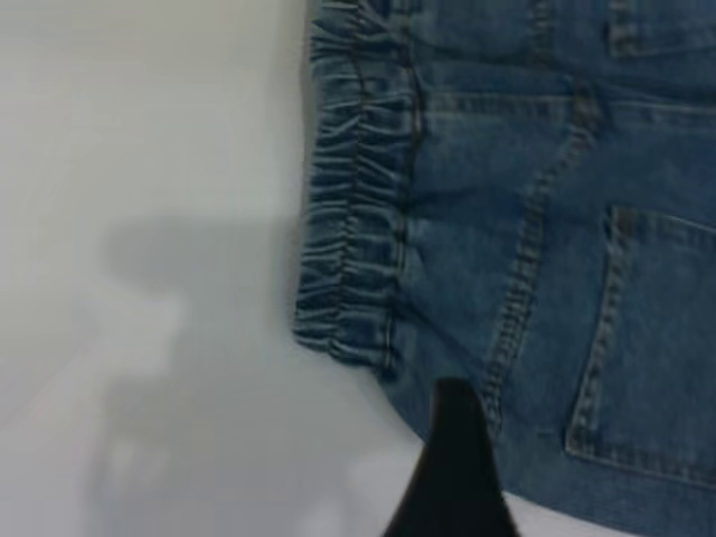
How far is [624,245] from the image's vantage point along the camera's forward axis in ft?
1.052

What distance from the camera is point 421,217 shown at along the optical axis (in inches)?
11.60

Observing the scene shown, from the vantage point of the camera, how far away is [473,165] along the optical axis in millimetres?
298

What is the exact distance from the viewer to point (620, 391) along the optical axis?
0.319 meters

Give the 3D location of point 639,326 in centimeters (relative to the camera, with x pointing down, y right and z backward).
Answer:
(2.3, 12.8, -32.2)

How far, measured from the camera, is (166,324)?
285 mm

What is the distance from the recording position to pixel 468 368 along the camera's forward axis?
0.989 ft

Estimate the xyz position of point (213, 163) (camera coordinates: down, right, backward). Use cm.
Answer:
(-4.7, -6.4, -28.8)

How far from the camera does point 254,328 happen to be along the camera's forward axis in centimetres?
29.2

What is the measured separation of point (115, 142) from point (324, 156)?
3.33 inches

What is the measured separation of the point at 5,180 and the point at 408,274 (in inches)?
6.53

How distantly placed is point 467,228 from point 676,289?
109mm

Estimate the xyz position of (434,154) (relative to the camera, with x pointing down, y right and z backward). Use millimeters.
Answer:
(-52, 29, -292)

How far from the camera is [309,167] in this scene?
11.61 inches

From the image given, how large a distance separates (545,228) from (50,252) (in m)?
0.210

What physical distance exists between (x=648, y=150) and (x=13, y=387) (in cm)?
29.3

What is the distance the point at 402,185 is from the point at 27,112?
0.152m

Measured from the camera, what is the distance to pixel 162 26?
0.283 meters
